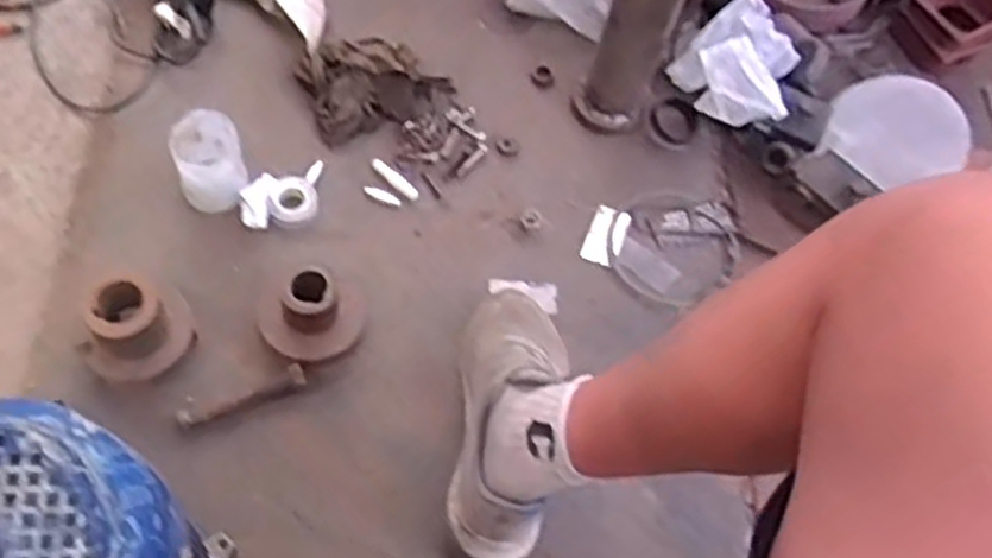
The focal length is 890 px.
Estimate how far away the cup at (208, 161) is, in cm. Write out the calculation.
Edge pixels: (192, 109), (225, 212)
Real size ≈ 13.1 cm
Size in pixels = √((225 - 192)² + (212 - 109)²) = 108 px
Depth = focal length × real size / size in pixels = 890 × 13.1 / 108 = 108.0 cm
